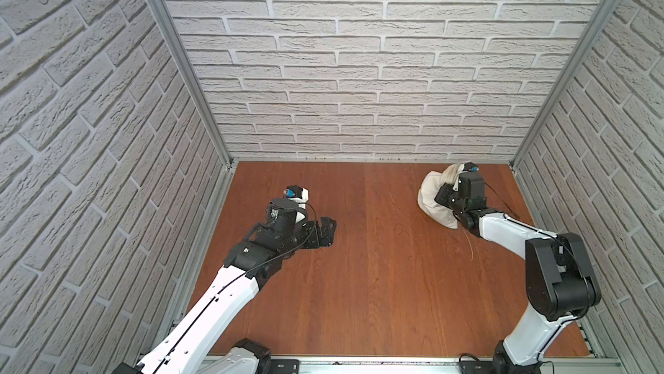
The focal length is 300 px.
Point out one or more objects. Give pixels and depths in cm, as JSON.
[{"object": "aluminium base rail", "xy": [196, 248], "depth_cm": 103.7}]
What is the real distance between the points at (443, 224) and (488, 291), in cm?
24.0
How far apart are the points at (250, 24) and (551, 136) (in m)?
1.040
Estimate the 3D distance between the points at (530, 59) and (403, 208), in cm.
61.7
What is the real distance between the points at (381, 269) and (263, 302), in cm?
36.0
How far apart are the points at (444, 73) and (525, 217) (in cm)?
57.5
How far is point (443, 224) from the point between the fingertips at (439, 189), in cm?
12.5
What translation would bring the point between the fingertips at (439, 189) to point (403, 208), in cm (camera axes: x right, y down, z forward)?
-10.2, 6.7, 10.0
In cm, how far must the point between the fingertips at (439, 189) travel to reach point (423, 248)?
19.9
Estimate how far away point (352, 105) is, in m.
1.068
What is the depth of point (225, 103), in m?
1.065
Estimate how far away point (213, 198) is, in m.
1.161
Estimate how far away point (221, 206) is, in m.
1.092
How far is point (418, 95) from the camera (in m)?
1.036
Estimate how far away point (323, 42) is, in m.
0.899
